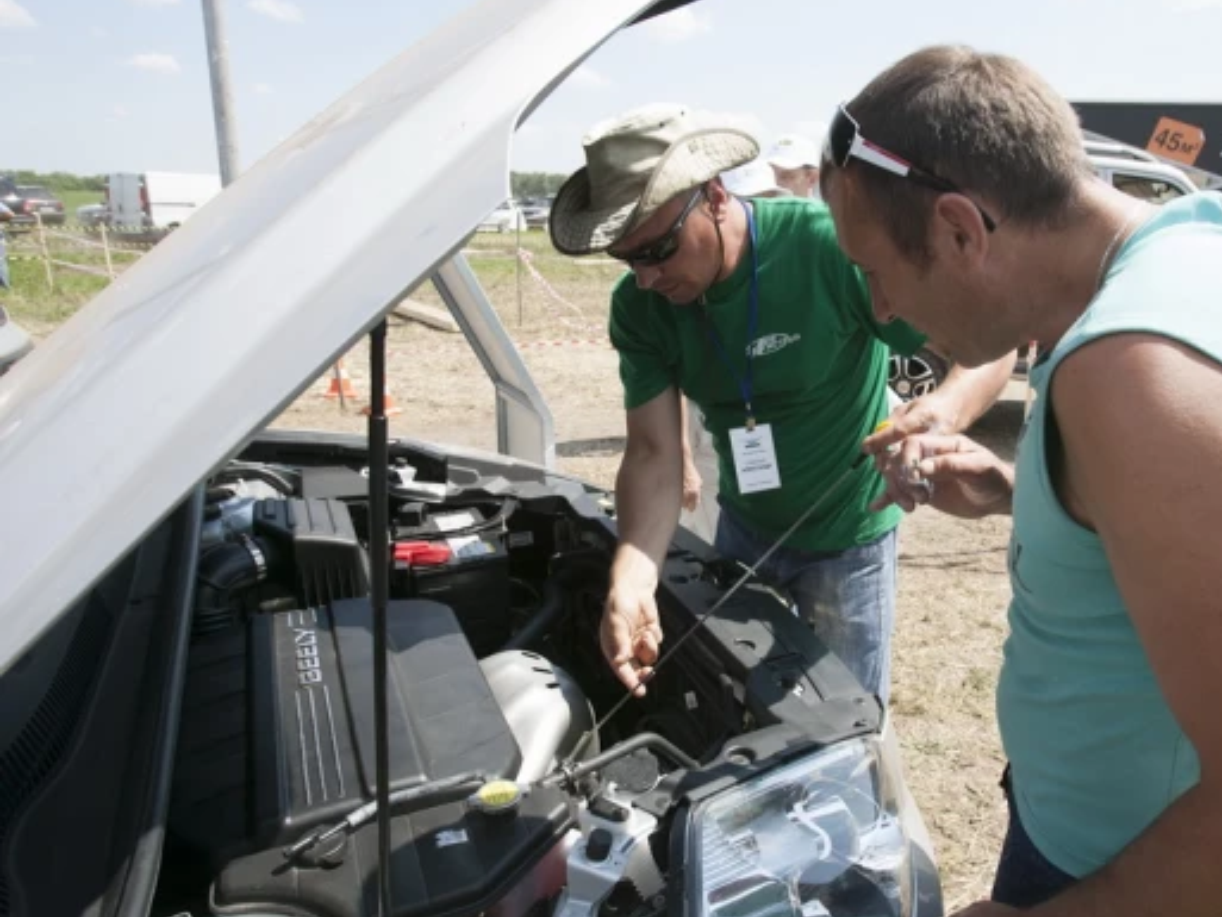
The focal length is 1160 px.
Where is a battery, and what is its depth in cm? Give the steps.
Position in the image: (456, 570)
Opposite edges: (410, 513), (506, 639)
Span in pixels = √((506 − 410)² + (639 − 513)²) = 158 px
Actual span ≈ 25.0 cm
Distance = focal length × actual span ÷ span in pixels = 1160 × 25.0 ÷ 158 = 183.5 cm
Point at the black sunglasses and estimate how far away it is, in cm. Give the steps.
Position in the image: (884, 160)
Opposite edges: (830, 129), (994, 220)
Span in pixels = √((994 − 830)² + (220 − 129)²) = 188 px
Actual span ≈ 17.2 cm
Distance = focal length × actual span ÷ span in pixels = 1160 × 17.2 ÷ 188 = 106.1 cm
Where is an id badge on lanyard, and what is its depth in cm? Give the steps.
Position in the image: (751, 434)
Opposite edges: (742, 203), (753, 491)
Span in pixels = √((753 − 742)² + (491 − 203)²) = 288 px
Actual span ≈ 47.2 cm
Distance = focal length × actual span ÷ span in pixels = 1160 × 47.2 ÷ 288 = 190.1 cm
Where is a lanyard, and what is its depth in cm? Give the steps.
Position in the image: (749, 322)
Opposite edges: (746, 203), (746, 427)
Span in pixels = 427 − 203 = 224 px
Actual span ≈ 35.4 cm
Distance = focal length × actual span ÷ span in pixels = 1160 × 35.4 ÷ 224 = 183.3 cm
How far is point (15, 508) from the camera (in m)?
0.830
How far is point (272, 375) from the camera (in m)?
0.843
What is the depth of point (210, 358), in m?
0.843
